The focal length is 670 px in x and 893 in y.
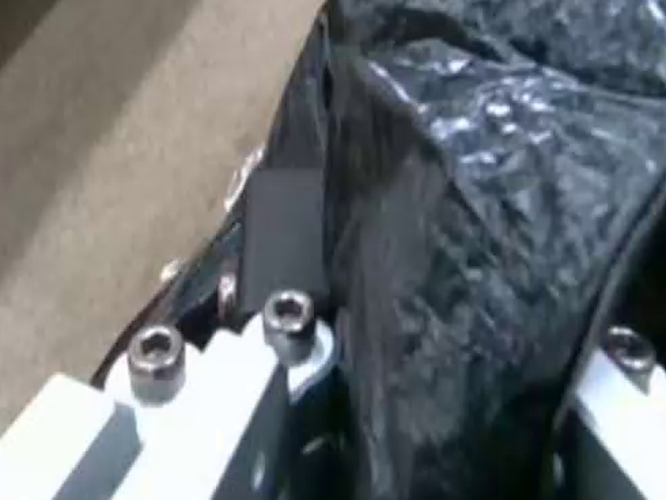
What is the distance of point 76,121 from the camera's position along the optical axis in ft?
2.169

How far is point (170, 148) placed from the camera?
65.2 cm

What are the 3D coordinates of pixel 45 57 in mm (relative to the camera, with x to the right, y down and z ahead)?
(-318, -159, 697)

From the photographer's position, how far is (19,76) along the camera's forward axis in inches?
26.87

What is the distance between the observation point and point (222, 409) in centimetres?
8.4

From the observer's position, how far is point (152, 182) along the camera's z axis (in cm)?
63.2

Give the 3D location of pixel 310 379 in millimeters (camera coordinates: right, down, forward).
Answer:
(-4, 14, 100)

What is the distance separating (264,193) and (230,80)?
59.6 centimetres

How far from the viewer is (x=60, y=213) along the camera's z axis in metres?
0.608

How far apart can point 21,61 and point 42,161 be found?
0.120 meters

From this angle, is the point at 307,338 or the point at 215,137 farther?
the point at 215,137

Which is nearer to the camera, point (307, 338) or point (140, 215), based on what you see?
point (307, 338)

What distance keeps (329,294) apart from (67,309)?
51.2cm

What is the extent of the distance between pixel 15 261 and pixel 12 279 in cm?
1.5

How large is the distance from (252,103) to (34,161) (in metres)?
0.223

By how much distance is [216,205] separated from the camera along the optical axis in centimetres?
62.6

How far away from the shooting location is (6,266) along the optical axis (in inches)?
22.75

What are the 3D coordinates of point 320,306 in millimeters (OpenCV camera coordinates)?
(-2, 7, 108)

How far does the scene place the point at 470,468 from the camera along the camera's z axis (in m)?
0.085

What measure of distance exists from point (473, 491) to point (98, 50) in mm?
706
